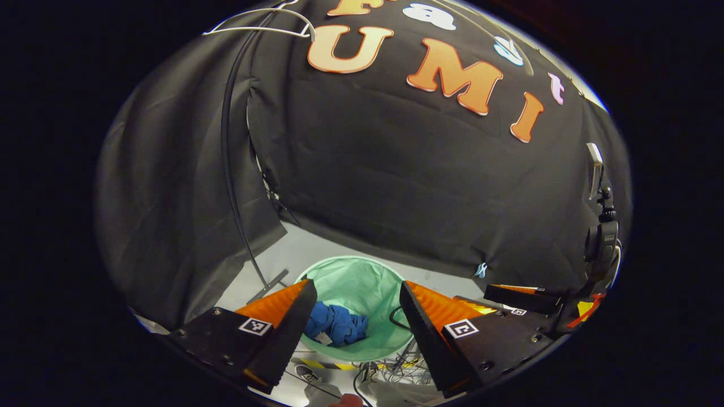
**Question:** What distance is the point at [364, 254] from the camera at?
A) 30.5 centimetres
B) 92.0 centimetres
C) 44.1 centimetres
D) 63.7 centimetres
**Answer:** B)

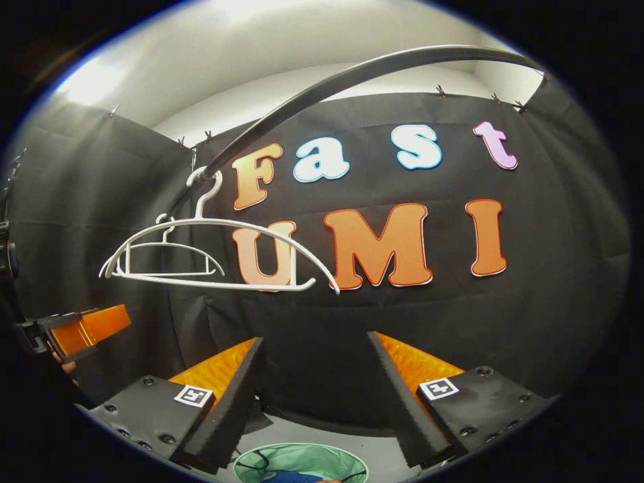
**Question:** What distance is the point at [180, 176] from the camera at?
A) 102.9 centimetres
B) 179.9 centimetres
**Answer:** A)

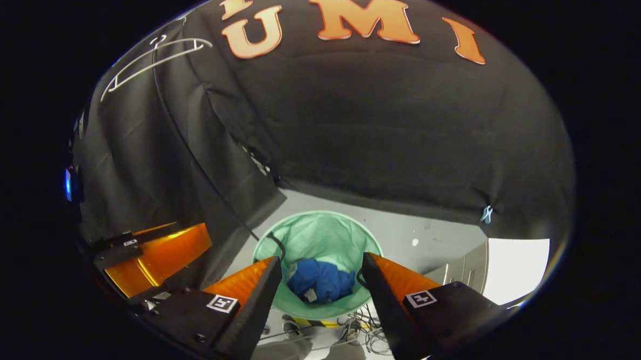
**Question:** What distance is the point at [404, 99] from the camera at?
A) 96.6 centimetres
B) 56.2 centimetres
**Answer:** B)

